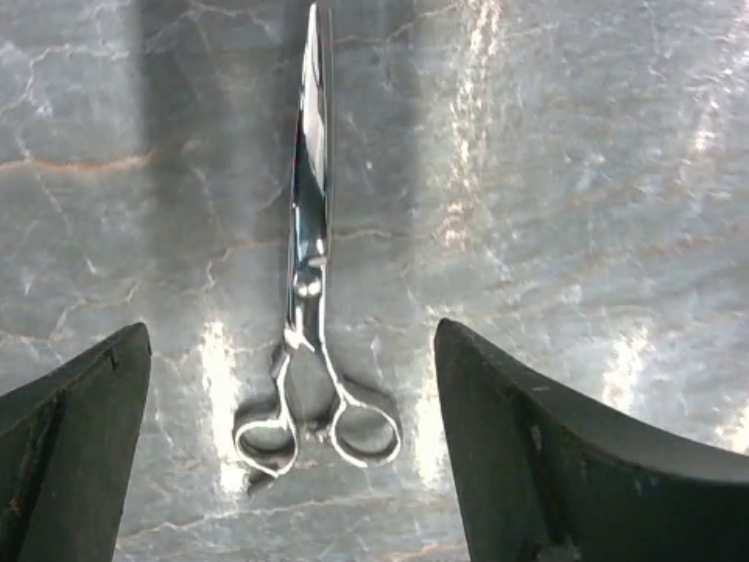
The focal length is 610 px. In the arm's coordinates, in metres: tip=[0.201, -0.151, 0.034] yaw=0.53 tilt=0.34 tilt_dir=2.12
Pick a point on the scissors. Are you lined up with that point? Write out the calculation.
Scissors: pixel (309, 254)
Where the gripper would land: (293, 281)
Error right in the image ≈ 0.004 m
Error up in the image ≈ 0.009 m
Image right, in the arm's axes = (cos(yaw), sin(yaw)) = (cos(0.53), sin(0.53)) = (0.863, 0.506)
Image up, in the arm's axes = (-sin(yaw), cos(yaw)) = (-0.506, 0.863)
Move = error right × image right + error up × image up = 0.004 × (0.863, 0.506) + 0.009 × (-0.506, 0.863) = (-0.001, 0.010) m
New position = tip + move = (0.201, -0.151) + (-0.001, 0.010) = (0.200, -0.141) m
Length of the move = √((-0.001)² + 0.010²) = 0.010 m
Lined up (within 0.02 m)? 0.010 < 0.02, so yes
